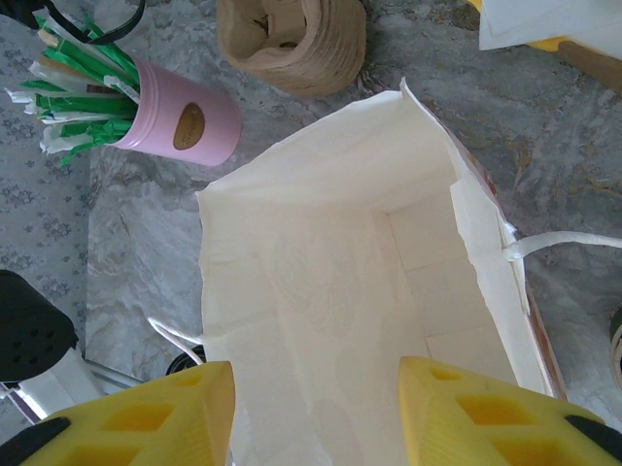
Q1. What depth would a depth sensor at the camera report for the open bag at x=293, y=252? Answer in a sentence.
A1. That's 25.3 cm.

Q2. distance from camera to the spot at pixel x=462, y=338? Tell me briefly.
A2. Roughly 37.8 cm.

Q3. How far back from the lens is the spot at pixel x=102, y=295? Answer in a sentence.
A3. I'd estimate 69.0 cm.

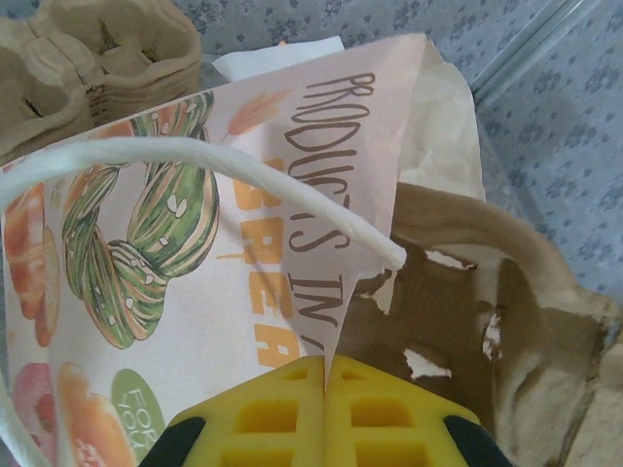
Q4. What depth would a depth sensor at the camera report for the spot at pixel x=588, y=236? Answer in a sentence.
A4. That's 61.6 cm.

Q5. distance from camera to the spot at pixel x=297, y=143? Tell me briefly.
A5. Roughly 10.3 cm.

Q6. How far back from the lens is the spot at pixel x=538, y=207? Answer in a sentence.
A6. I'd estimate 68.9 cm.

